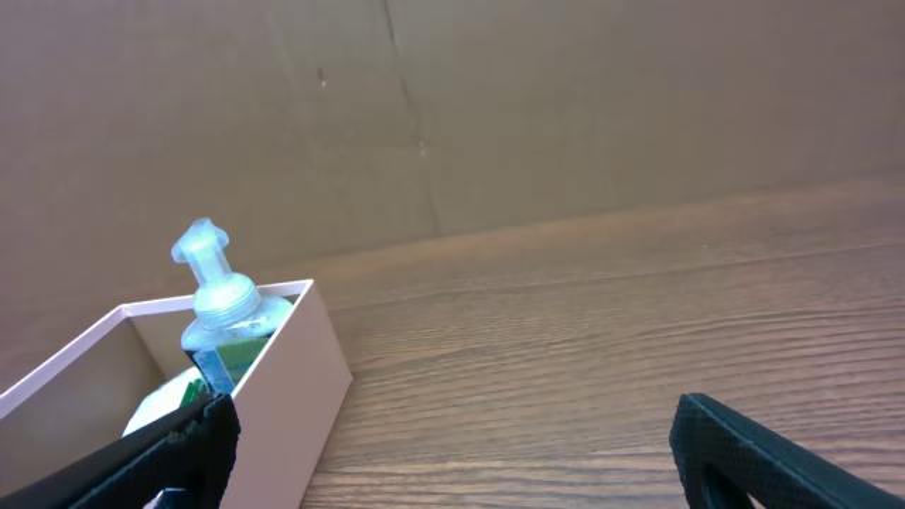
In the pointing direction, the distance still to close between the jaws and the box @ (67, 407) is 18.8cm.
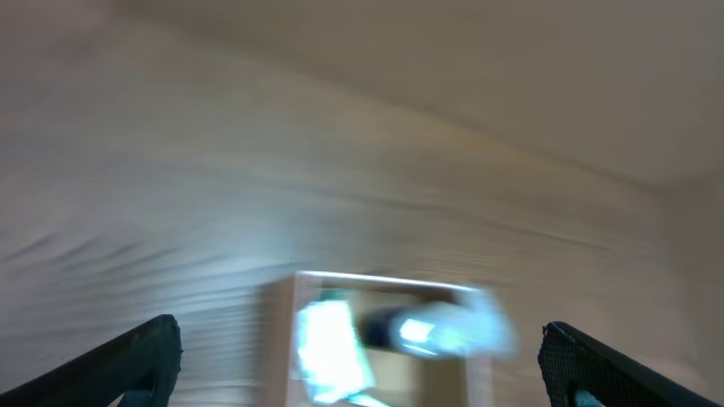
In the pointing direction, the distance still to close between the jaws and the box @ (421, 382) is 21.4cm.
